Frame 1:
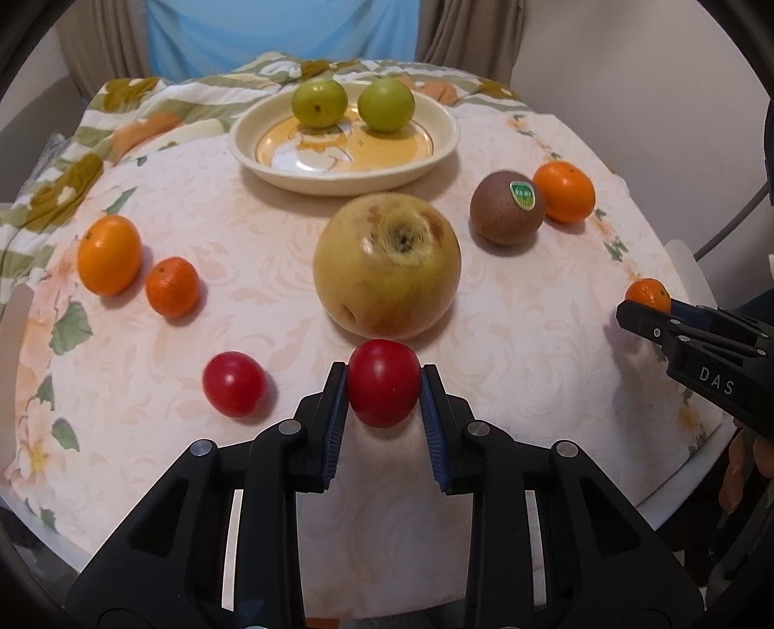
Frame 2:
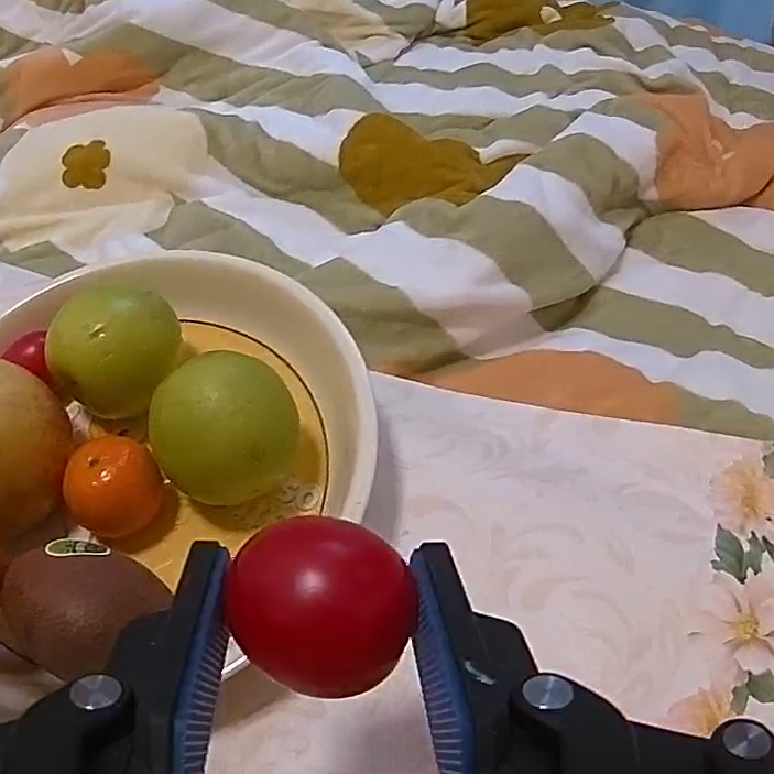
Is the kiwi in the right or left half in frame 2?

left

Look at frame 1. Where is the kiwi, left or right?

right

